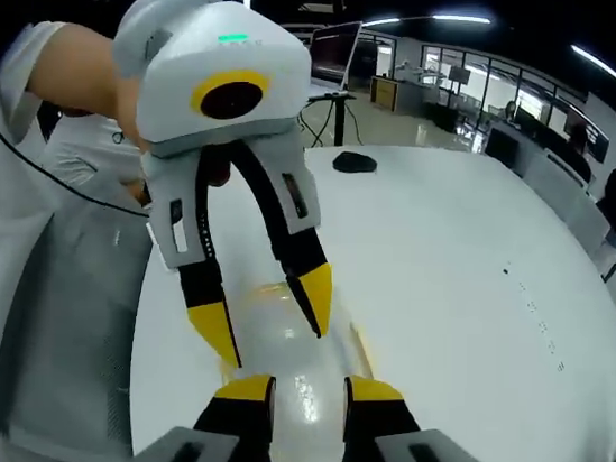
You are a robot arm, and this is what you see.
depth from camera for the spot at pixel 371,234 ~365 mm
What is the distance between the camera and the spot at pixel 444,338? ~232 mm
What is the depth value of the spot at pixel 259,404? ~68 mm
Tell me how far into the scene the spot at pixel 217,387 sits, measured from the camera. ~194 mm
